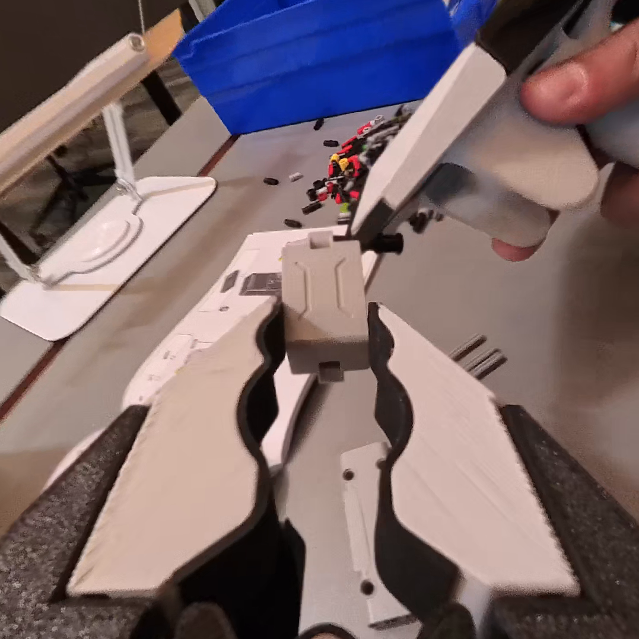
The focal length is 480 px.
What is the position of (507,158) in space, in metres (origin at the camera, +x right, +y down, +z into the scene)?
(0.059, -0.049, 0.151)

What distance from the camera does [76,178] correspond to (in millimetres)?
2619

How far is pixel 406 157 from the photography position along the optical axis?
5.75 inches

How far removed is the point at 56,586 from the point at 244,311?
0.266m

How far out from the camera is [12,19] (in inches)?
14.25

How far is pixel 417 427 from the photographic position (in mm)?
87

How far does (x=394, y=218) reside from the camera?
0.524ft

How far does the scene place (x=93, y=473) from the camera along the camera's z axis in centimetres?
7.8

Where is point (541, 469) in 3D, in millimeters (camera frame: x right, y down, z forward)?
(38, 26, 78)

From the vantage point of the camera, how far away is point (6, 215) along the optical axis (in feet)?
10.725

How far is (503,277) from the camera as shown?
0.262 m

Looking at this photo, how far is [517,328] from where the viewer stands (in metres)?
0.236

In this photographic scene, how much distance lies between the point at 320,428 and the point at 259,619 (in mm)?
90

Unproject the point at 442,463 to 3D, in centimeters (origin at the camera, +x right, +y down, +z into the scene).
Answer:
(2.1, 2.5, 7.9)
